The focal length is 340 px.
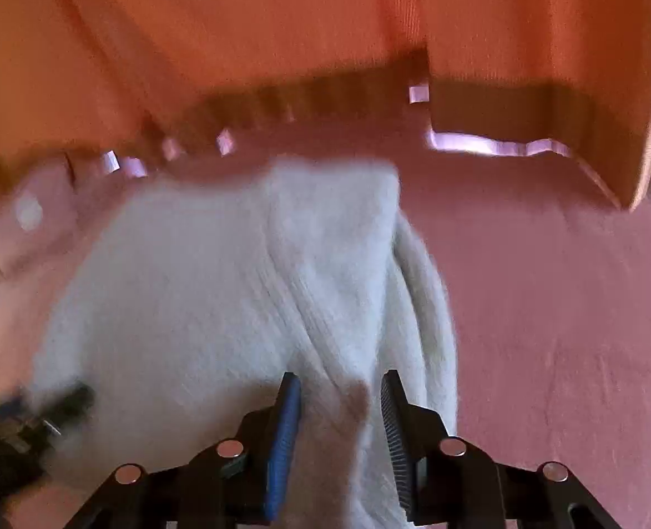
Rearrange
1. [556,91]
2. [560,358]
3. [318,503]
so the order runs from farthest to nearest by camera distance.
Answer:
[556,91] > [560,358] > [318,503]

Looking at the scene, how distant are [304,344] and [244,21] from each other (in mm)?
321

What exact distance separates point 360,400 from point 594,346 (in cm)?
14.5

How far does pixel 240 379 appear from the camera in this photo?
125 millimetres

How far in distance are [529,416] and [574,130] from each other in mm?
264

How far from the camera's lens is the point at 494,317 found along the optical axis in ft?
0.59

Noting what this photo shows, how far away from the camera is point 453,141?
1.005 feet

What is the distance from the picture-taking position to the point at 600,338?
0.15 m

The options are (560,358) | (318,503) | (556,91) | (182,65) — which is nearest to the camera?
(318,503)

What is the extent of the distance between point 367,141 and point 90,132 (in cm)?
37.8

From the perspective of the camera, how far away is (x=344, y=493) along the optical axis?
0.10 metres

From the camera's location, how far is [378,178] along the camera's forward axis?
0.21 metres

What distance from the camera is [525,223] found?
221mm

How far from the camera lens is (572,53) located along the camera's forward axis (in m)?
0.19

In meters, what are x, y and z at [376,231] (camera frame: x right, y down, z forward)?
(0.026, -0.017, 0.173)

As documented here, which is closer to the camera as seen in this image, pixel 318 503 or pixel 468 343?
pixel 318 503

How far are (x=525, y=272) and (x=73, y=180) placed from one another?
0.57 meters

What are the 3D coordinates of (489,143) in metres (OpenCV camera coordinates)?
(0.159, -0.122, 0.295)

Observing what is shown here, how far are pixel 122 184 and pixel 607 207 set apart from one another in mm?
572

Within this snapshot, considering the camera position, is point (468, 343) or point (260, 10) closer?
point (468, 343)

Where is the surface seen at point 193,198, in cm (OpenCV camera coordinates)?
(-8.3, -4.3, 20.4)

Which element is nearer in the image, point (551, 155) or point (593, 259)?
point (593, 259)

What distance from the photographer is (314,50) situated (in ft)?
0.99
